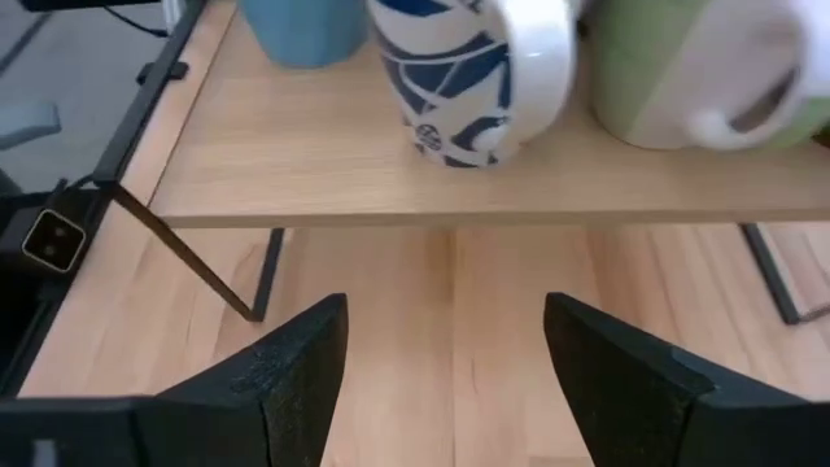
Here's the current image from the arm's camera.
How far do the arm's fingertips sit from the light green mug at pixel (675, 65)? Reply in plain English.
approx 12.8 cm
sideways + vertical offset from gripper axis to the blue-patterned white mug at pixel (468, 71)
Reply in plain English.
Move the gripper 1.0 cm to the right and 5.7 cm up.
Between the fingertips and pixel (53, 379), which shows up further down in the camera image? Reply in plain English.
In the camera image, pixel (53, 379) appears further down.
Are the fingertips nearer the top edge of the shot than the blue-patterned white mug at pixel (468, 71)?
No.
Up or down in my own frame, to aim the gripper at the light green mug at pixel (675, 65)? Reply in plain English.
To aim directly at the light green mug at pixel (675, 65), the end effector must shift, in its own frame, up.
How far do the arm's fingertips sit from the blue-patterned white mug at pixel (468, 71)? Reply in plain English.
approx 8.7 cm
